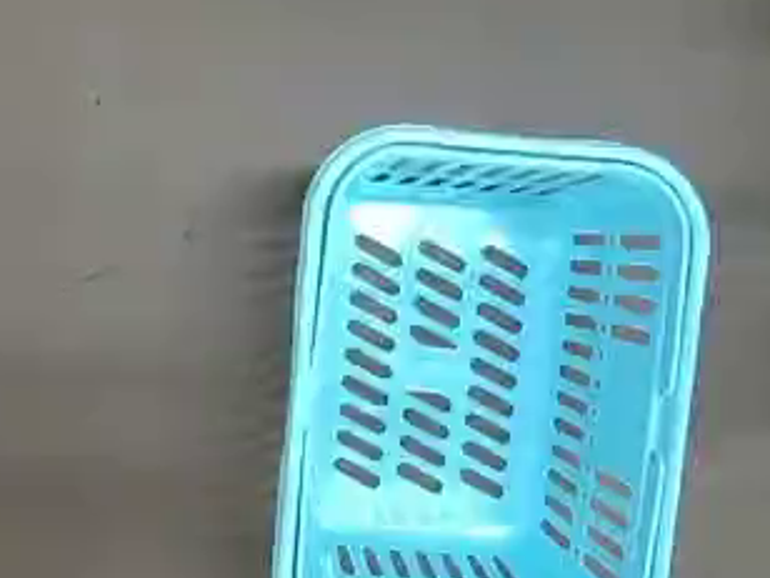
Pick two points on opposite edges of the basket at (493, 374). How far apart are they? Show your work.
Actual size ≈ 19.5 cm
Edges: (293, 389), (687, 423)
Size in pixels = √((687 - 293)² + (423 - 389)²) = 395 px
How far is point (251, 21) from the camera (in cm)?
61.2
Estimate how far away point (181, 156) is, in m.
0.62
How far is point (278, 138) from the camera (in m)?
0.62
